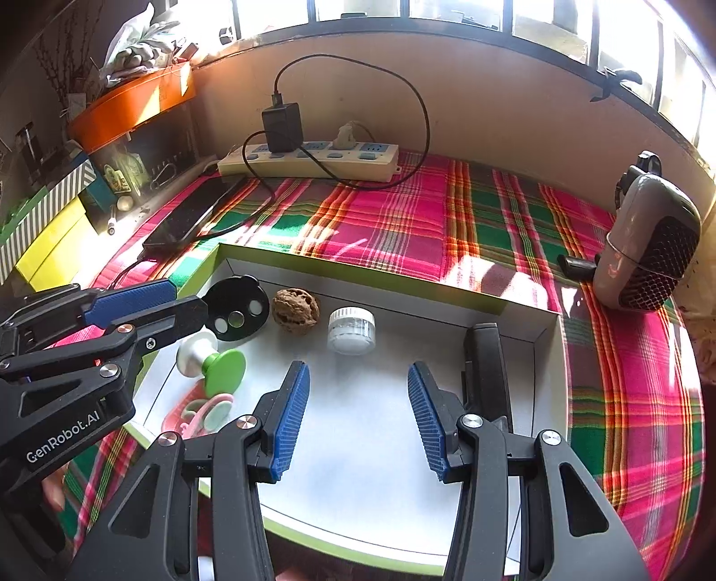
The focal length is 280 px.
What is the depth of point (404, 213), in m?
0.258
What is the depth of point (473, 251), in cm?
22.3
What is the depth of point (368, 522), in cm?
10.5
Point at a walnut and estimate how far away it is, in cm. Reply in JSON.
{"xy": [296, 309], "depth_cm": 15.8}
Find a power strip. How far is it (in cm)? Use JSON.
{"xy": [371, 162], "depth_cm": 29.1}
